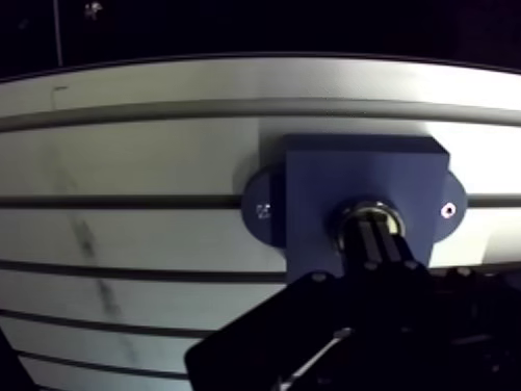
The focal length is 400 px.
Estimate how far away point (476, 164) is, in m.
0.201
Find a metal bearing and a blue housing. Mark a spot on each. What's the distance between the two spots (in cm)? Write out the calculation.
Metal bearing: pixel (354, 211), depth ~ 17.7 cm
Blue housing: pixel (320, 172), depth ~ 17.4 cm
Offset in the image plane ~ 2.3 cm
Depth offset = 17.7 - 17.4 = 0.3 cm
Total distance = sqrt(offset in the image plane**2 + depth offset**2) = sqrt(2.3**2 + 0.3**2) = 2.3 cm
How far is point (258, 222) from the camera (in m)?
0.201
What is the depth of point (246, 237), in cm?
21.7
